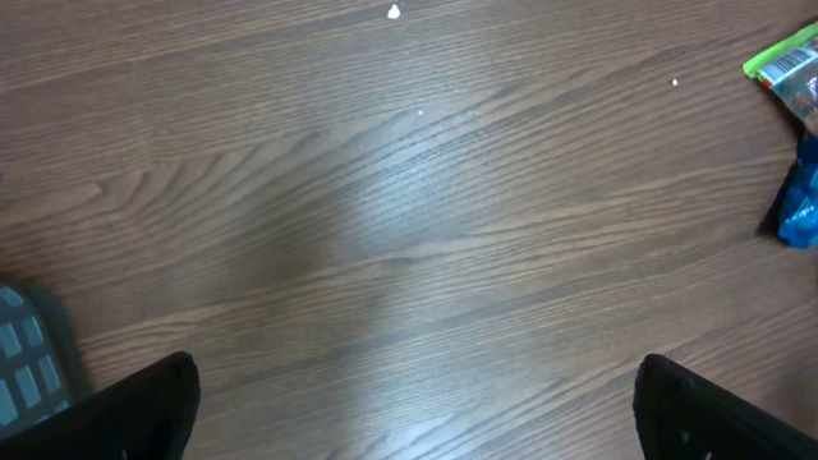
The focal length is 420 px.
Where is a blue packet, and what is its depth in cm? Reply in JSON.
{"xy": [794, 229], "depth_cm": 39.6}
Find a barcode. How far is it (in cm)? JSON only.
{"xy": [782, 68], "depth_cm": 38.8}
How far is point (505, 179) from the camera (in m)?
0.39
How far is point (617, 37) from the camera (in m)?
0.39
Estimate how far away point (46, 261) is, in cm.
34.5
